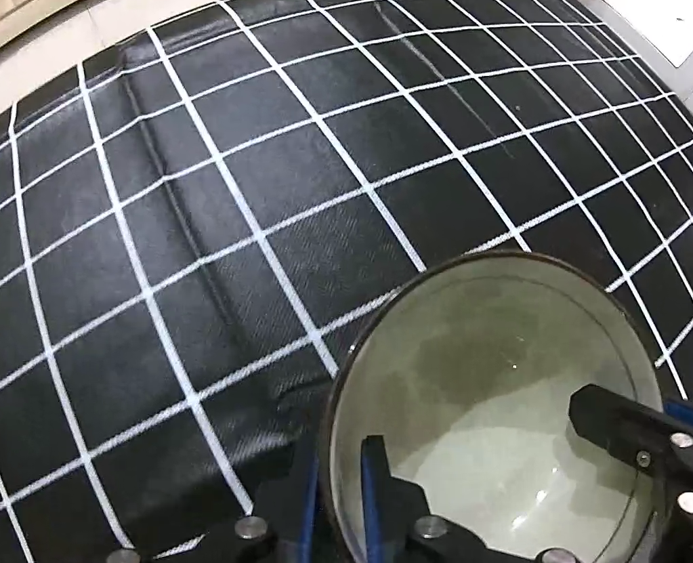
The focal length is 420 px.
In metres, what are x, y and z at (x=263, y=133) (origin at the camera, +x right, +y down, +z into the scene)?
(-0.039, -0.071, 0.186)

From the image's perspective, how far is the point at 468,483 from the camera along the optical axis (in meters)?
0.125

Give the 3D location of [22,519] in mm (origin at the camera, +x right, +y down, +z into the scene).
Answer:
(-136, 92, 110)

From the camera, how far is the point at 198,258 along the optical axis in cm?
16.0

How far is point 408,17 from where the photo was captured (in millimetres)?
237

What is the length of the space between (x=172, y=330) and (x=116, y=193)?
0.075 m

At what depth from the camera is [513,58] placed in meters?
0.234

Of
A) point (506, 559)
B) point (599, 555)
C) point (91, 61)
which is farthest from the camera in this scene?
point (91, 61)

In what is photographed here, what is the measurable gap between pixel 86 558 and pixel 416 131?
0.789ft

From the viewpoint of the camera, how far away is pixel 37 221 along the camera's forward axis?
6.26 inches

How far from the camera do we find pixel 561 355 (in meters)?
0.122

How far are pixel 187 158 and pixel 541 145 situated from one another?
7.21 inches

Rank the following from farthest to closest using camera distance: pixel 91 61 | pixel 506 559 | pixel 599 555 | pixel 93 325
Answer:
1. pixel 91 61
2. pixel 93 325
3. pixel 599 555
4. pixel 506 559

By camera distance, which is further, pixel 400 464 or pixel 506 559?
pixel 400 464

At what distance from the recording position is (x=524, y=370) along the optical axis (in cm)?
12.9

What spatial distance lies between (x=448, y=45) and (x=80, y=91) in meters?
0.224

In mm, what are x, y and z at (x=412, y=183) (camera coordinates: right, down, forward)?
(30, -44, 183)

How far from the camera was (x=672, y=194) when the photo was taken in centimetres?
21.1

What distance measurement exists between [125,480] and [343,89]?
206 millimetres

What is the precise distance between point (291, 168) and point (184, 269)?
0.064 metres

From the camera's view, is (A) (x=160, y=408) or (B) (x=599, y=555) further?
(A) (x=160, y=408)

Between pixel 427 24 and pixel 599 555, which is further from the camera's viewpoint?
pixel 427 24

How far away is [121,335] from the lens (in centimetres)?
14.5
